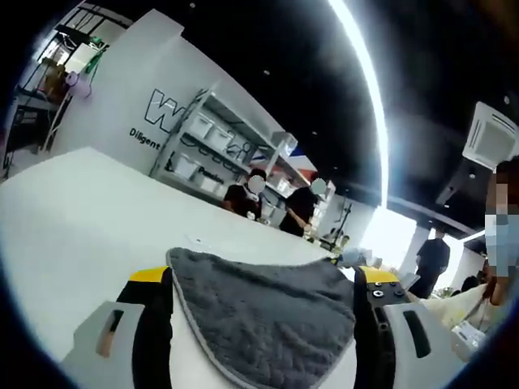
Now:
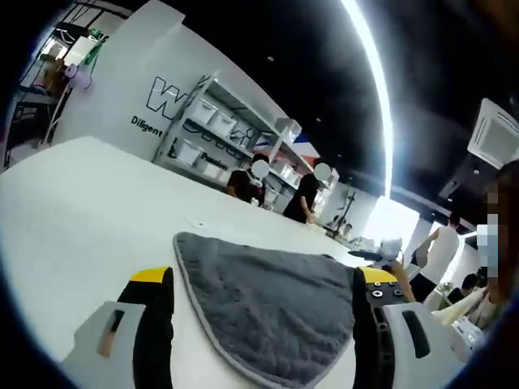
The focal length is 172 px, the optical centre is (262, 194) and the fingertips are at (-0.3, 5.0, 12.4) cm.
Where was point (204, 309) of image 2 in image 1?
[199, 324]
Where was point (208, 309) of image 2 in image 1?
[204, 325]
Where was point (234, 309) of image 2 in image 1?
[229, 324]
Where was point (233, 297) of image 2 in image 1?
[227, 312]
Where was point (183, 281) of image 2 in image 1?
[178, 297]
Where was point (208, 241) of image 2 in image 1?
[202, 257]
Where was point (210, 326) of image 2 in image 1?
[205, 341]
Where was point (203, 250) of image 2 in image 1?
[197, 266]
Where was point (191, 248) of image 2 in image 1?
[185, 264]
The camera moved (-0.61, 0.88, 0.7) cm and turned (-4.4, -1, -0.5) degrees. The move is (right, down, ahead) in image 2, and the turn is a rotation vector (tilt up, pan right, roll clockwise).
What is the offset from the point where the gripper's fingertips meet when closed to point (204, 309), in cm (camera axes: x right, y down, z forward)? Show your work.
Match in image 1: (199, 324)
Lens distortion: too large to triangulate
Depth ≈ 14.9 cm
Right of the camera ≈ -6.3 cm
Down from the camera ≈ 12.4 cm
Offset = (right, down, depth) − fingertips = (-6.3, 12.4, 14.9) − (-0.3, 5.0, 12.4) = (-6.0, 7.4, 2.5) cm
Is that point where the fingertips would close? no
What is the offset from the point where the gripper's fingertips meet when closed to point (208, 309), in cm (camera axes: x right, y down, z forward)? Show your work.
Match in image 1: (204, 325)
Lens distortion: too large to triangulate
Depth ≈ 15.2 cm
Right of the camera ≈ -5.9 cm
Down from the camera ≈ 12.7 cm
Offset = (right, down, depth) − fingertips = (-5.9, 12.7, 15.2) − (-0.3, 5.0, 12.4) = (-5.6, 7.7, 2.8) cm
Is that point where the fingertips would close? no
